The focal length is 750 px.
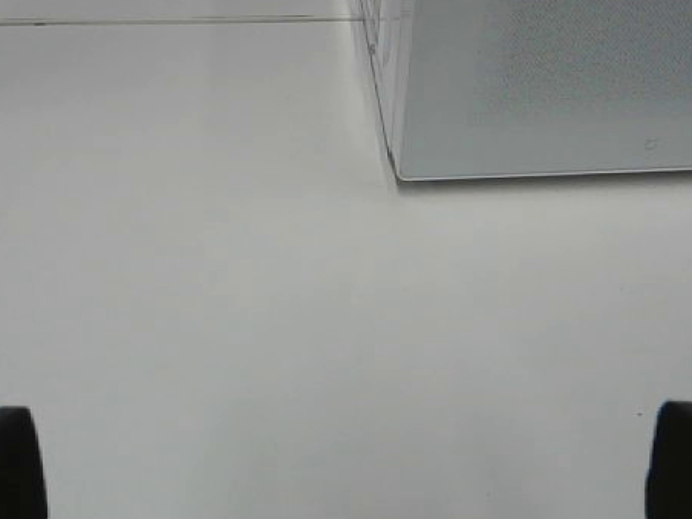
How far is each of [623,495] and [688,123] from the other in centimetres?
25.4

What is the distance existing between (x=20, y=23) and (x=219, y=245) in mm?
353

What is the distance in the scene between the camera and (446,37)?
437 mm

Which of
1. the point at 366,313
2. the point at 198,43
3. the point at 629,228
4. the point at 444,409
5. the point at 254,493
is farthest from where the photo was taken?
the point at 198,43

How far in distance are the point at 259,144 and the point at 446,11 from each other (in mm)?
195

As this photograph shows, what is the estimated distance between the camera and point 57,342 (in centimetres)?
43.3

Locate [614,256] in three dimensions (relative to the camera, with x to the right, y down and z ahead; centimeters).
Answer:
(17.2, -0.2, 48.5)

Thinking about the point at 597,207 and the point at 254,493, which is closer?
the point at 254,493

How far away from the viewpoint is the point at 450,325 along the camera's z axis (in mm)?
445

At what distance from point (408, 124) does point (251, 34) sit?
25.6cm

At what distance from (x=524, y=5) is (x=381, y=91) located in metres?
0.150

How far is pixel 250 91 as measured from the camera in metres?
0.616

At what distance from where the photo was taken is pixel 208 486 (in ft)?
1.213

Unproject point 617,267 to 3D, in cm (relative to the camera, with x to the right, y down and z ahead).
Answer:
(17.1, 0.5, 47.8)

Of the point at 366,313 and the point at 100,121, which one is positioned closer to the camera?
the point at 366,313

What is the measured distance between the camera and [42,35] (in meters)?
0.673

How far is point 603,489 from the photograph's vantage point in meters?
0.373

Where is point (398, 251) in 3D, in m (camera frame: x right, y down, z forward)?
(0.034, -0.005, 0.489)

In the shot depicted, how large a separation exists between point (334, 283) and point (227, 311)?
0.223ft

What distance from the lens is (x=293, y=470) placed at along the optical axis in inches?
14.81

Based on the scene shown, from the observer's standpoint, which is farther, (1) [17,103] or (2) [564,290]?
(1) [17,103]

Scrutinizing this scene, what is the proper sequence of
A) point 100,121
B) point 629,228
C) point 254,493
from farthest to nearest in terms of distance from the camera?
point 100,121 > point 629,228 > point 254,493

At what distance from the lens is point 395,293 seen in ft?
1.520
